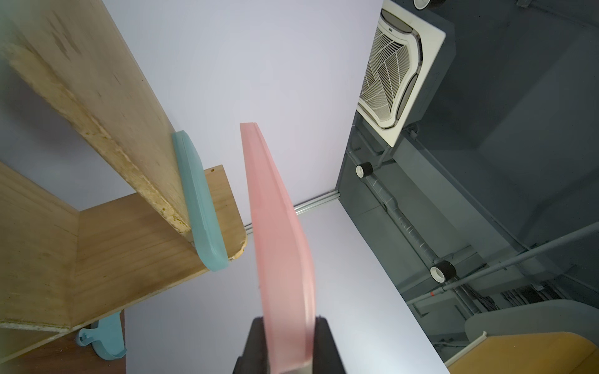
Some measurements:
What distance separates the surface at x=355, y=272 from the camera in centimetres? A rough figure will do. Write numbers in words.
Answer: Eighty-two centimetres.
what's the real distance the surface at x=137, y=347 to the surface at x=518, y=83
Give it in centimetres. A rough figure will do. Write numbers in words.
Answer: Two hundred forty-four centimetres.
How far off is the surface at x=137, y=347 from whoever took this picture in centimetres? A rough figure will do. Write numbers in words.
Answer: Sixty-nine centimetres.
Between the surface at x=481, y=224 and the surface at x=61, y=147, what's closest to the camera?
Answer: The surface at x=61, y=147.
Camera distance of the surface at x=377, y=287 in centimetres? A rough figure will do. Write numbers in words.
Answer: Seventy-nine centimetres.
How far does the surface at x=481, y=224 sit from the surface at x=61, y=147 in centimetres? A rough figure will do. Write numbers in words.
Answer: Two hundred twenty centimetres.
